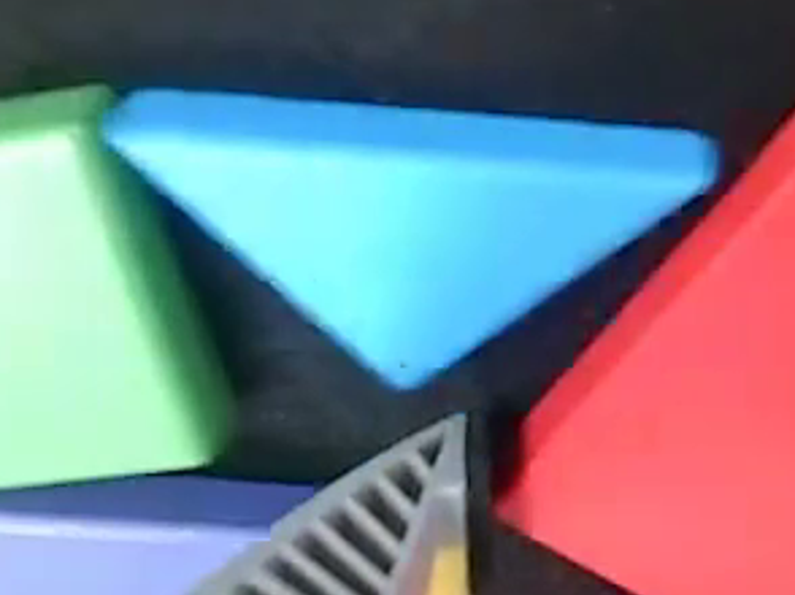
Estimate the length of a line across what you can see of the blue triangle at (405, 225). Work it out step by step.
True size ≈ 2.7 cm
Edge pixels: (393, 388), (415, 110)
Apparent size = √((415 − 393)² + (388 − 110)²) = 279 px
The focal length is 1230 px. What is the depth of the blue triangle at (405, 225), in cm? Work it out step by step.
Depth = focal length × true size ÷ apparent size = 1230 × 2.7 ÷ 279 = 11.9 cm
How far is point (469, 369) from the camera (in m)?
0.126
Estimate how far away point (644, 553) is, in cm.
12.9
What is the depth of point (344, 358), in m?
0.126
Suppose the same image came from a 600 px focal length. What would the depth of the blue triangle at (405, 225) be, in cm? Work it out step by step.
Depth = focal length × true size ÷ apparent size = 600 × 2.7 ÷ 279 = 5.8 cm
